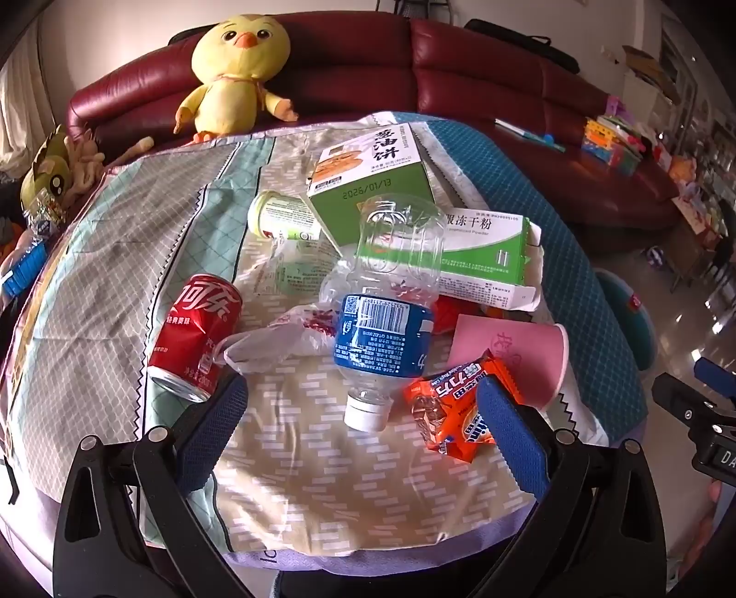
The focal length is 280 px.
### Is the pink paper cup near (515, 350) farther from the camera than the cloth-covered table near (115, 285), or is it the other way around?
cloth-covered table

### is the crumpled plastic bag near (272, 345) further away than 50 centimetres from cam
no

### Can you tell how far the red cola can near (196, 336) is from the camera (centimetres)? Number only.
17.9

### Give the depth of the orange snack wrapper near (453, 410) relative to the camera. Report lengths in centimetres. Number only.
14.6

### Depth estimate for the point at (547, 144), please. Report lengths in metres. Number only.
0.849

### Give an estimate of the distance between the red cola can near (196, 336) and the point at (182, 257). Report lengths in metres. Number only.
0.158

